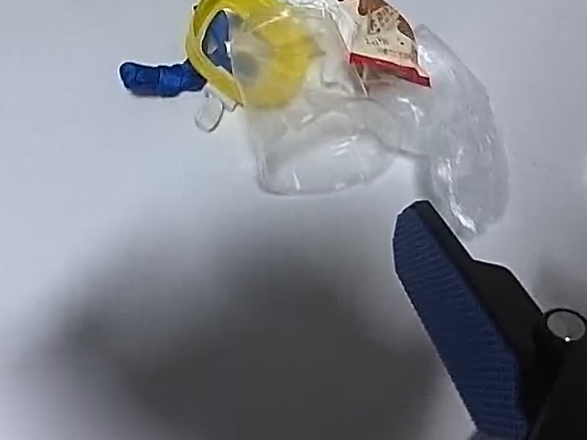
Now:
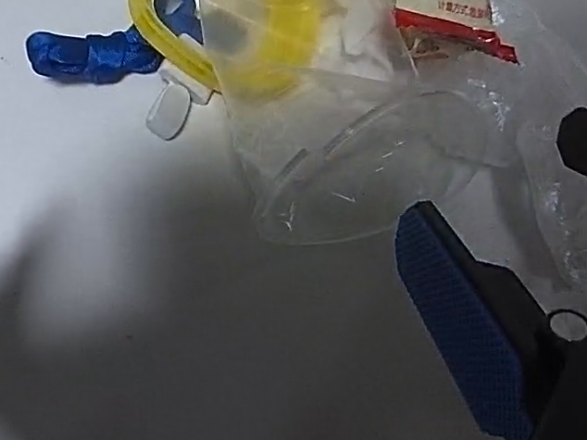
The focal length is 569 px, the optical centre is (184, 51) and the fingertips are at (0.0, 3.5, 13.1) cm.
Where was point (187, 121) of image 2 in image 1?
[220, 121]
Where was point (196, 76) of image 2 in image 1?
[227, 93]
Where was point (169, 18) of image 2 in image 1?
[211, 55]
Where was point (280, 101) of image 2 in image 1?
[280, 108]
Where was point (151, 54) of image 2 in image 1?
[199, 78]
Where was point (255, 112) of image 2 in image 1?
[264, 115]
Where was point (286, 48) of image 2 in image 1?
[285, 76]
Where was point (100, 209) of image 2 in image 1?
[158, 192]
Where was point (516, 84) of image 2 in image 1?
[429, 100]
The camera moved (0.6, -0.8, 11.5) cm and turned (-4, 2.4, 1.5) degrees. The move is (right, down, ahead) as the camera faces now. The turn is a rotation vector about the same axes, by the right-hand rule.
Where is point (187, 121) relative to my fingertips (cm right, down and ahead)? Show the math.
Same point in image 1: (220, 121)
Lens distortion: small
With the camera's turn undone = (220, 121) rotated by (4, -2.4, -1.5) degrees = (197, 80)
Parallax in y = 80 - 121 = -41 px
Pixels from centre = 80 - 51 = 29 px
Depth = (focal length * move down - pixels from centre * move ahead) / parallax = (569 * (-0.8) - 29 * 11.5) / (-41) = (-455.2 - 333.5) / (-41) = -788.7 / (-41) = 19.2 cm
Right of the camera = (x - centre x) * depth / focal length = (187 - 184) * 19.2 / 569 = 0.1 cm
Down from the camera = (y - centre y) * depth / focal length = (121 - 51) * 19.2 / 569 = 2.4 cm
Offset = (right, down, depth) - fingertips = (0.1, 2.4, 19.2) - (0.0, 3.5, 13.1) = (0.1, -1.1, 6.1) cm
Between the fingers? no
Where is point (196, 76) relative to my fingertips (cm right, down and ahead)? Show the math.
Same point in image 1: (227, 93)
Lens distortion: small
With the camera's turn undone = (227, 93) rotated by (4, -2.4, -1.5) degrees = (204, 52)
Parallax in y = 52 - 76 = -24 px
Pixels from centre = 52 - 51 = 1 px
Depth = (focal length * move down - pixels from centre * move ahead) / parallax = (569 * (-0.8) - 1 * 11.5) / (-24) = (-455.2 - 11.5) / (-24) = -466.7 / (-24) = 19.4 cm
Right of the camera = (x - centre x) * depth / focal length = (196 - 184) * 19.4 / 569 = 0.4 cm
Down from the camera = (y - centre y) * depth / focal length = (76 - 51) * 19.4 / 569 = 0.9 cm
Offset = (right, down, depth) - fingertips = (0.4, 0.9, 19.4) - (0.0, 3.5, 13.1) = (0.4, -2.6, 6.3) cm
Between the fingers? no
